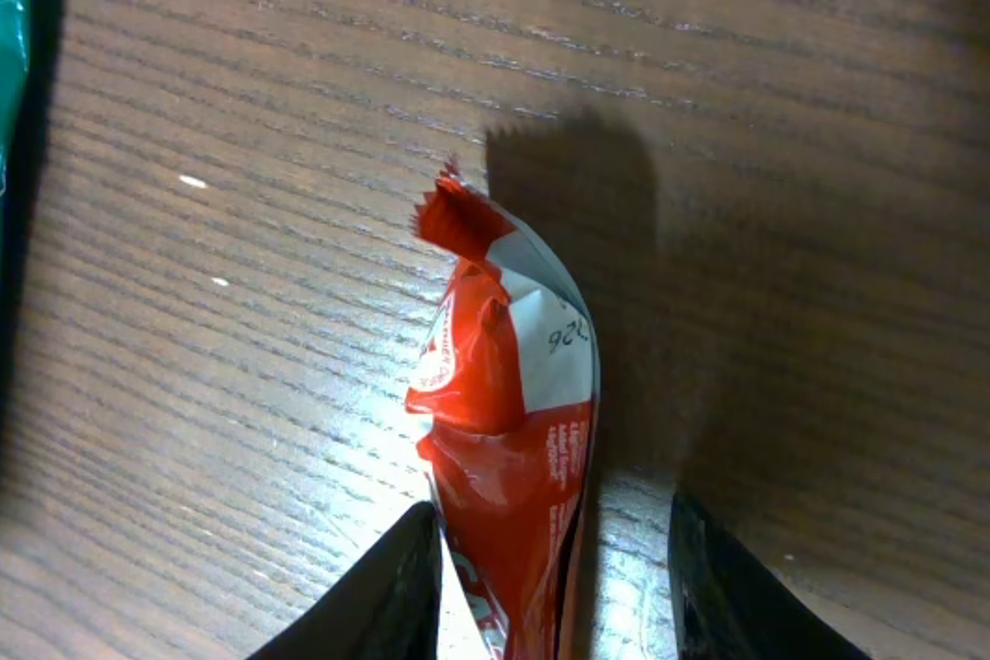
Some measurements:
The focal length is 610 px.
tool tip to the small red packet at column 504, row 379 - 36 mm.
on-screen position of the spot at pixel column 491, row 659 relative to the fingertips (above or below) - Below.
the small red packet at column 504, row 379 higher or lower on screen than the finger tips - Higher.
